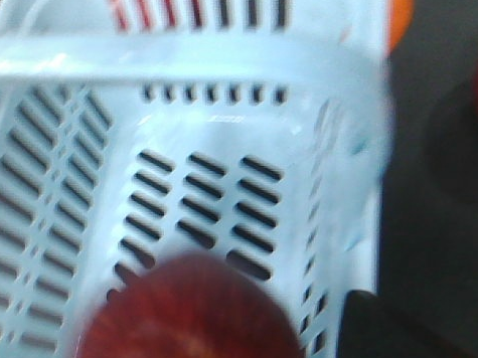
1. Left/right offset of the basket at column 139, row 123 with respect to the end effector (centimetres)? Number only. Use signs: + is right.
-1.9
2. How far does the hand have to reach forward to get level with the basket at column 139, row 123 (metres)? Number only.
0.295
